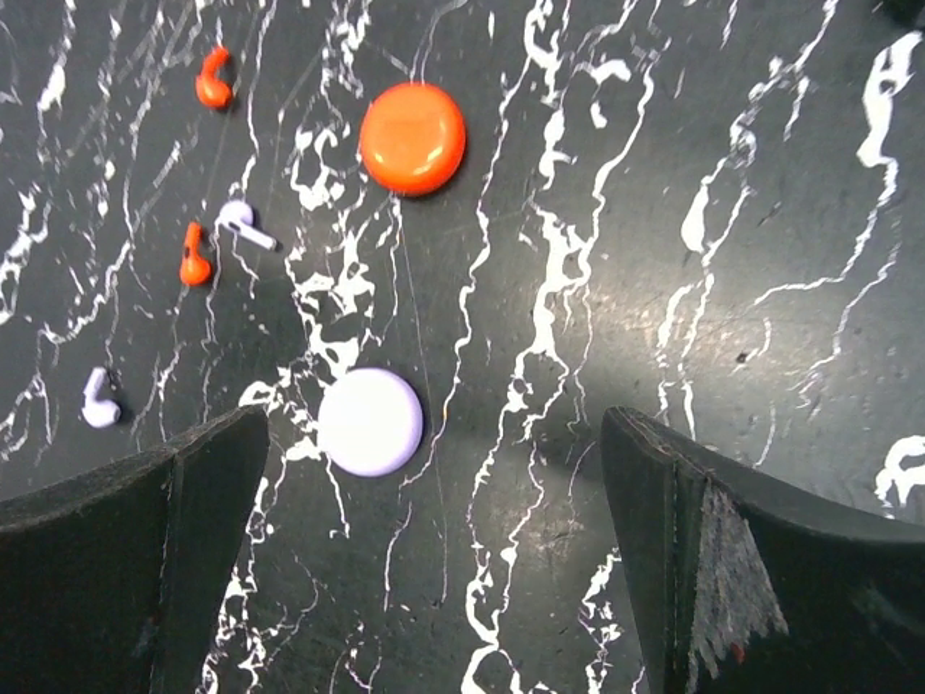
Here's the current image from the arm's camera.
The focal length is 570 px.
Measure the gap from the fingertips to the round pale purple charging case at pixel (370, 418).
A. 10.9 cm
B. 22.9 cm
A
